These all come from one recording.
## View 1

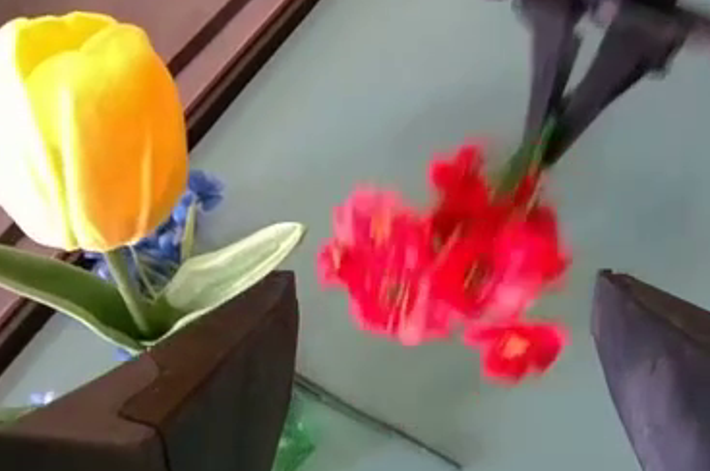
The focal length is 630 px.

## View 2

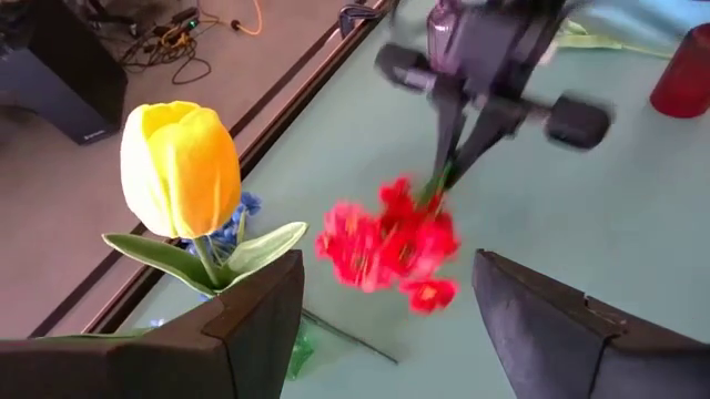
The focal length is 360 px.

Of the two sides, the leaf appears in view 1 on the left.
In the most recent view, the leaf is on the left.
